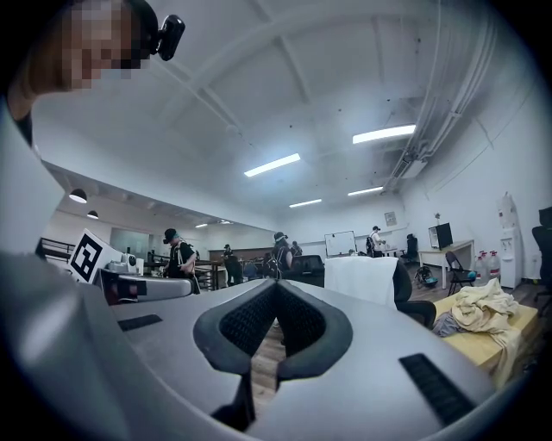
Q1. Depth of the spot at (242, 162) from the viewer?
A1. Along the camera's viewing axis, the spot at (242, 162) is 378 cm out.

Q2. Which is closer to the camera if you compare the spot at (262, 167) and the spot at (369, 189)?
A2. In the comparison between the spot at (262, 167) and the spot at (369, 189), the closer to the camera is the spot at (262, 167).

Q3. Verify: the spot at (287, 159) has smaller depth from the camera than the spot at (166, 209).
A3. Yes.

Q4. dist the spot at (384, 126) to the spot at (242, 162)?
A4. The vector from the spot at (384, 126) to the spot at (242, 162) has a length of 409 cm.

